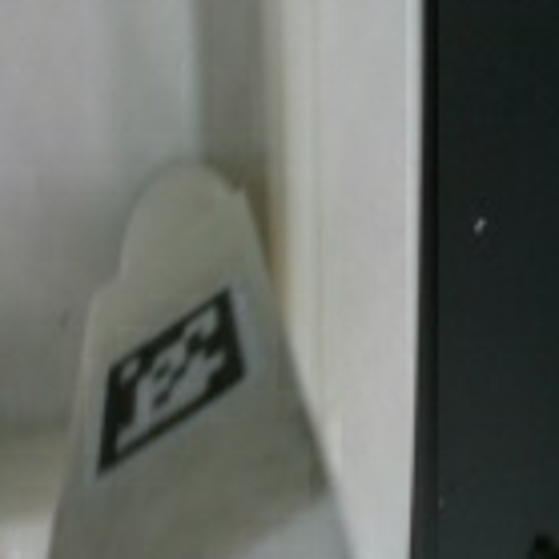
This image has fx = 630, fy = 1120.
> Tell me whether the spot at pixel x=544, y=170 is closer to the camera than the spot at pixel x=351, y=50.
a) No b) Yes
a
> nearer the camera? the spot at pixel x=404, y=227 or the spot at pixel x=464, y=154
a) the spot at pixel x=464, y=154 b) the spot at pixel x=404, y=227
b
> Range to the spot at pixel x=271, y=154?
a) 25 cm b) 15 cm
b
> Please tell me the depth of the spot at pixel x=187, y=50 as seen from the camera.
a) 14 cm b) 7 cm c) 28 cm d) 54 cm
a
